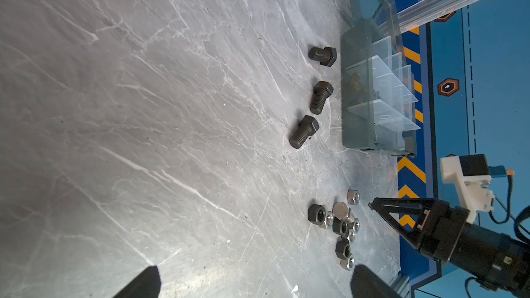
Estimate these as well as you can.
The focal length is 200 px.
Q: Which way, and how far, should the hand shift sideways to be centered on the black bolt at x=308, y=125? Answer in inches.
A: right: 2.7
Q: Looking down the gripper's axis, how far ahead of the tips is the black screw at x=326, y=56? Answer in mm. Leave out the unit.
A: 262
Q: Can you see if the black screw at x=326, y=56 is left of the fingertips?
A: no
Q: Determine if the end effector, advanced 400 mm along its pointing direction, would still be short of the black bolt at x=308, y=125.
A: no
